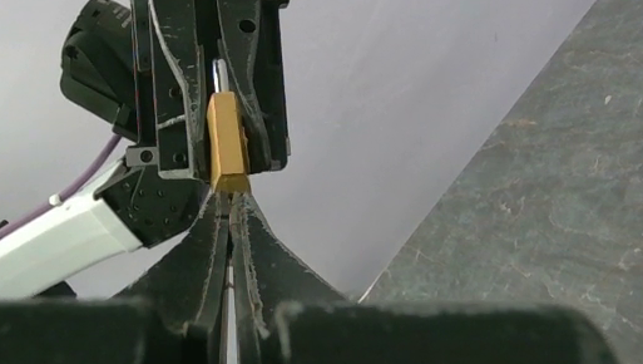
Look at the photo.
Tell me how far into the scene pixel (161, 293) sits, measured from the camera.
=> 7.9 centimeters.
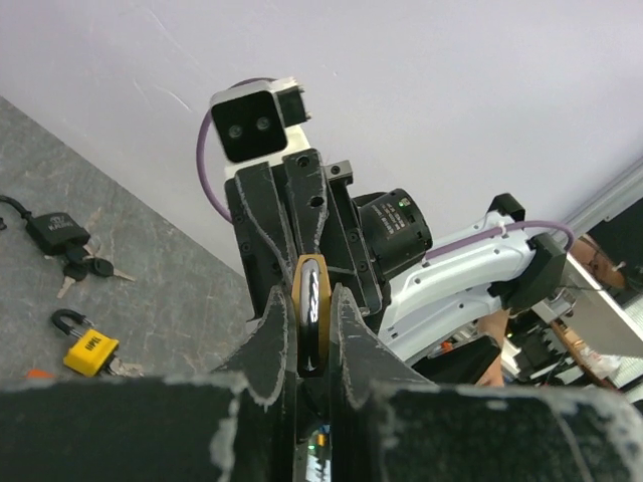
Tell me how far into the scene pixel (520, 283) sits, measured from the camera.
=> 47.5 centimeters.
